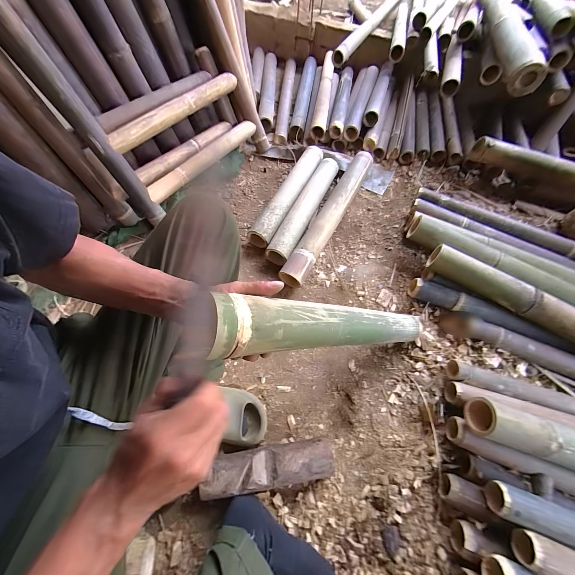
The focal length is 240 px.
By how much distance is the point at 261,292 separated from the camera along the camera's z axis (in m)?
0.316

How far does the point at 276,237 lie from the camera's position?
2.464ft

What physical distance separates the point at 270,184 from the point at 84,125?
0.562m

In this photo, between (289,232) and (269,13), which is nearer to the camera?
(289,232)

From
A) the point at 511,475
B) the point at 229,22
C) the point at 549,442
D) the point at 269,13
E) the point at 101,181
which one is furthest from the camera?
the point at 269,13

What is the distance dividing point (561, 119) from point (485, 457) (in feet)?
4.707

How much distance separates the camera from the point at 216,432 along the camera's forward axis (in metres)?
0.232

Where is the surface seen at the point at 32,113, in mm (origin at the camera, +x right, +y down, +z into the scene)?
(-592, -403, 567)

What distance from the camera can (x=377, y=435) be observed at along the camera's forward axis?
0.574m

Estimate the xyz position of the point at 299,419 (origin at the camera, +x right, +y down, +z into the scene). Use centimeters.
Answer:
(2.9, 31.6, 58.5)

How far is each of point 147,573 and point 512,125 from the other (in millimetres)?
1985

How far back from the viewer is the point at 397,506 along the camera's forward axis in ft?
1.654

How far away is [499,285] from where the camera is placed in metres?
0.647

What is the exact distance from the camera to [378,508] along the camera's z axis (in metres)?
0.507

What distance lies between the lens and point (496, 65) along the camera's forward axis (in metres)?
0.872

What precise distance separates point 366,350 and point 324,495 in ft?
1.121

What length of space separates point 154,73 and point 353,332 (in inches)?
37.53

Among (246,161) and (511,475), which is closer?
(511,475)

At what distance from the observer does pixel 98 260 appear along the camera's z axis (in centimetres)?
31.6

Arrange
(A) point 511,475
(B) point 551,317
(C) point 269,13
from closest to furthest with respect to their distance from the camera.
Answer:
(A) point 511,475 → (B) point 551,317 → (C) point 269,13

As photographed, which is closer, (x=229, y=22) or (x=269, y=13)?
(x=229, y=22)

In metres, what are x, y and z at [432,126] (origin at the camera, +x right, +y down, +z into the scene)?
(0.686, -0.764, 1.161)

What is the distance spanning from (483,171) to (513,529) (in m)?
1.143
